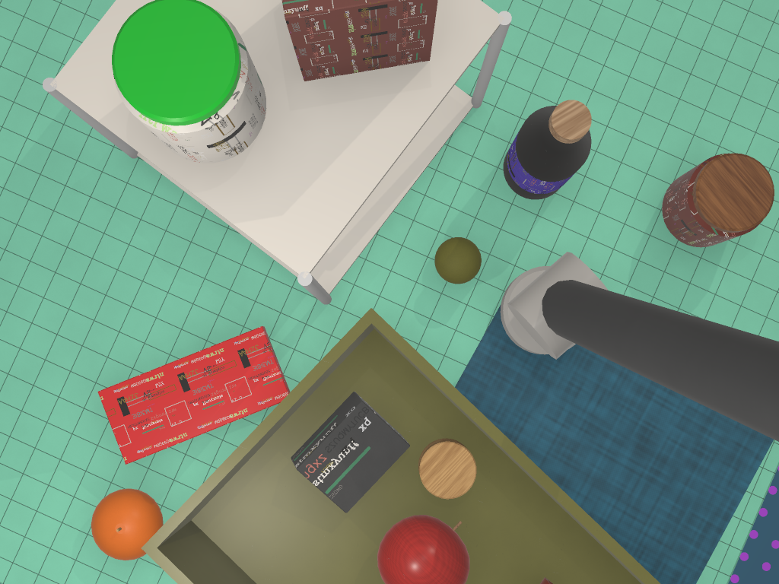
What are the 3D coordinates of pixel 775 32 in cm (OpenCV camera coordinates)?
(36.3, -24.4, 116.1)

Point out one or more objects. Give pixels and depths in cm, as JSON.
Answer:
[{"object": "cylinder", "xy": [446, 468], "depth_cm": 108.8}, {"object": "box", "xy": [194, 395], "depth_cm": 112.0}]

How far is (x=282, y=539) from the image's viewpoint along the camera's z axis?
1.130m

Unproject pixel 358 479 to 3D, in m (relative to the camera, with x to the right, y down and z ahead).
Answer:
(-0.027, 0.167, 1.097)

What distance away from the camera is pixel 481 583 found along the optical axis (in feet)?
3.699

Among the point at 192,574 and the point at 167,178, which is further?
the point at 167,178

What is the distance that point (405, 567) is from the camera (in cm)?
105.1

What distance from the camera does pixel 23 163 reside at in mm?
1154

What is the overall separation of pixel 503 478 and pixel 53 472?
0.415 m

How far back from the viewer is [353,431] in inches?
42.82

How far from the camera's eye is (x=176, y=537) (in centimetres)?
103.5

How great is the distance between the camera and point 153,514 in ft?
3.585

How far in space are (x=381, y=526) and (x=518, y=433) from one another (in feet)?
0.498

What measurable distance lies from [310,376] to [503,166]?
30.9cm

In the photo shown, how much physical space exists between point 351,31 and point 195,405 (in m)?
0.472

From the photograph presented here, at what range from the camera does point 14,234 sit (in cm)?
115.0

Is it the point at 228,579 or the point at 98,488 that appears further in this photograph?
the point at 98,488

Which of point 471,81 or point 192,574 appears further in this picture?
point 471,81
